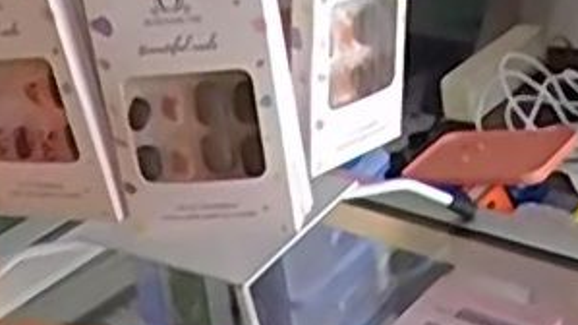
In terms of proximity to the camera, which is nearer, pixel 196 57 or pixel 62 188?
pixel 196 57

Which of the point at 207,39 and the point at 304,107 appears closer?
the point at 207,39

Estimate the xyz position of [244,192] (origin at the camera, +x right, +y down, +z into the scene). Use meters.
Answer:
(-0.017, 0.012, 0.432)

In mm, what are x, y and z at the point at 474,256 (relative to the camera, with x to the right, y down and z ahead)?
(100, 50, 596)

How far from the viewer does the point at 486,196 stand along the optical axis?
0.989 m

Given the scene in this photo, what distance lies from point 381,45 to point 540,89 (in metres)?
0.743

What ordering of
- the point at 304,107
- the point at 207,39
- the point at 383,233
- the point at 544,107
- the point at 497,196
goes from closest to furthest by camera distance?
1. the point at 207,39
2. the point at 304,107
3. the point at 383,233
4. the point at 497,196
5. the point at 544,107

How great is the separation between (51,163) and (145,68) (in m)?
0.067

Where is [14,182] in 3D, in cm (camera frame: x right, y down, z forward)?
(-11.6, 0.9, 46.5)

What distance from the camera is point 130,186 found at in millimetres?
439

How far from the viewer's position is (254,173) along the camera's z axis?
0.428 m

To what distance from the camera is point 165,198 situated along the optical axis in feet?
1.444

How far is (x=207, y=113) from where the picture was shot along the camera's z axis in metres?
0.426

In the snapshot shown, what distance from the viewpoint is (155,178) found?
0.437m

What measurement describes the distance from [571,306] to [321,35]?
23.0cm

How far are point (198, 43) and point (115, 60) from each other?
35mm

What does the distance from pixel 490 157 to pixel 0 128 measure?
0.669m

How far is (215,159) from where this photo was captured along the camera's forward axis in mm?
432

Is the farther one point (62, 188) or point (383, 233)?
point (383, 233)

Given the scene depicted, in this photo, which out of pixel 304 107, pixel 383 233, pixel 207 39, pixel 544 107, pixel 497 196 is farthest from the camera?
pixel 544 107

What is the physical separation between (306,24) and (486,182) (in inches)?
23.71

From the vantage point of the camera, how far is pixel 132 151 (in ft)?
1.416

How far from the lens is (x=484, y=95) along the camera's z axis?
1.225 m
